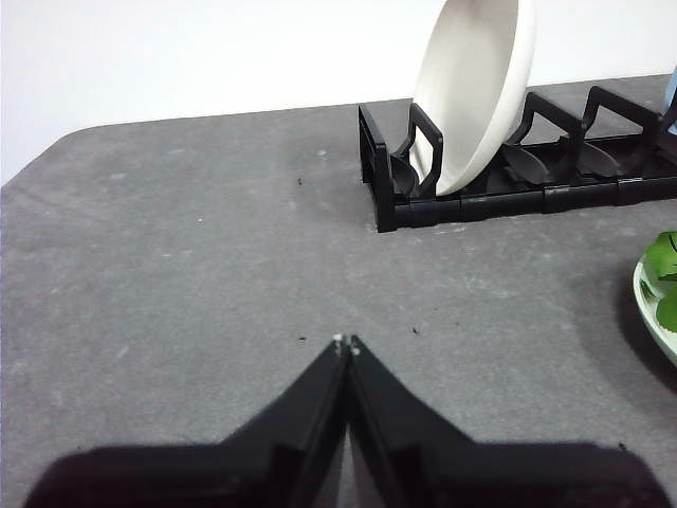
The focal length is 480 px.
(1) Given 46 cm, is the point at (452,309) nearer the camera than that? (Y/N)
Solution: Y.
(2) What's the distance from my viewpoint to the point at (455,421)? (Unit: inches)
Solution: The depth is 9.7 in.
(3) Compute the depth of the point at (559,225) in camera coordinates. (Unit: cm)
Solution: Maybe 39.9 cm.
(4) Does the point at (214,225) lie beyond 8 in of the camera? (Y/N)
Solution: Y.
